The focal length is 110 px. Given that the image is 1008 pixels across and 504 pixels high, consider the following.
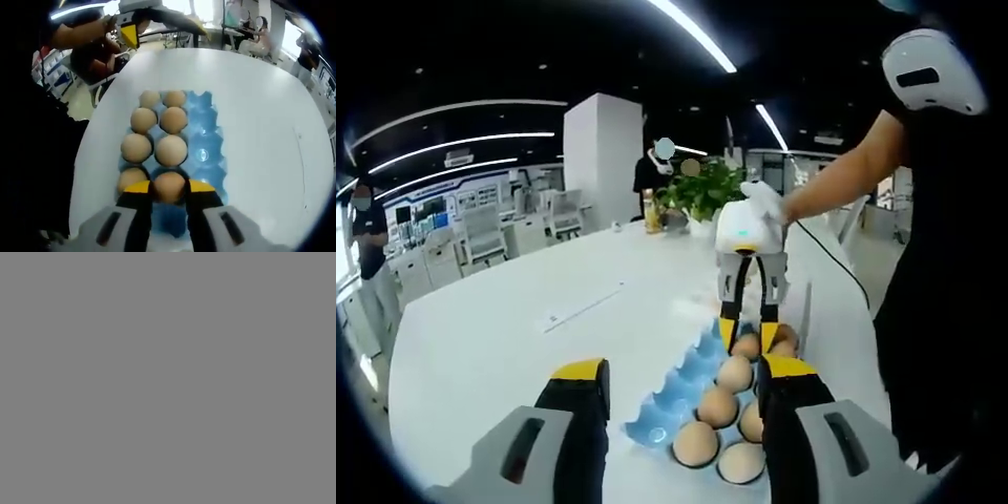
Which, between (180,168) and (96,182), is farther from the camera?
(96,182)

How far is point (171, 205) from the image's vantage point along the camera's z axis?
0.11 meters

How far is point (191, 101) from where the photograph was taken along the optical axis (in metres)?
0.19

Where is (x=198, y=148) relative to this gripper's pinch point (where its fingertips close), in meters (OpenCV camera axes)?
(0.027, -0.030, 0.014)

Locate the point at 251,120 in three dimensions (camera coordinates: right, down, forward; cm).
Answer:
(17.0, -2.0, 18.2)

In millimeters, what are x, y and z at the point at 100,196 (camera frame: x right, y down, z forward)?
(-121, 117, 139)

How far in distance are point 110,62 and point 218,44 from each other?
1806 mm

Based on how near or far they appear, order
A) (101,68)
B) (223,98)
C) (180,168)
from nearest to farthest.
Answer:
(180,168) < (223,98) < (101,68)

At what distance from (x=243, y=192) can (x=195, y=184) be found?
9.9 cm

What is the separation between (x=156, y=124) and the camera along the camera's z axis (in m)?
0.16

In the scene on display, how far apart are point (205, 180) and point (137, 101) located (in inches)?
8.59

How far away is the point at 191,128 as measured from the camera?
0.15 meters

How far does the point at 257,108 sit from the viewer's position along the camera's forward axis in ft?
0.64

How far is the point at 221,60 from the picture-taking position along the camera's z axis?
0.34 meters

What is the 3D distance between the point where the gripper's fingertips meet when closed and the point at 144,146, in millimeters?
56

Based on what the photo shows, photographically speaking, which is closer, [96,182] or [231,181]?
[231,181]

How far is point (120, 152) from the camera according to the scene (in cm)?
18.2

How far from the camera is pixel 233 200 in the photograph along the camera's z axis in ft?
0.38

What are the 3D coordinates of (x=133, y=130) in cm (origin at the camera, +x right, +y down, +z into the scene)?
(-5.5, 0.1, 15.9)

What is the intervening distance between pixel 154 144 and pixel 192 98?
0.365 feet

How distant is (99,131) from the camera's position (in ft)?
0.71

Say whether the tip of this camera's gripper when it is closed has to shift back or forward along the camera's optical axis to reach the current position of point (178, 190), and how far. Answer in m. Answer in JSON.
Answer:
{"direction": "back", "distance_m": 0.031}

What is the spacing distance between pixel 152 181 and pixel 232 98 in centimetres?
23.2

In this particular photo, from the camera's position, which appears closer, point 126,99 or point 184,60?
point 126,99

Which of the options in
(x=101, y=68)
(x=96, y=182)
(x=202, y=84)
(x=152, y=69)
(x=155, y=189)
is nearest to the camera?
(x=155, y=189)

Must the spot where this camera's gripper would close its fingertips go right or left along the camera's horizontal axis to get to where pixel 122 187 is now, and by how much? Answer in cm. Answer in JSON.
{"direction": "left", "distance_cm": 6.5}

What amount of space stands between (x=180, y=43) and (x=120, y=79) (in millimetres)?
1900
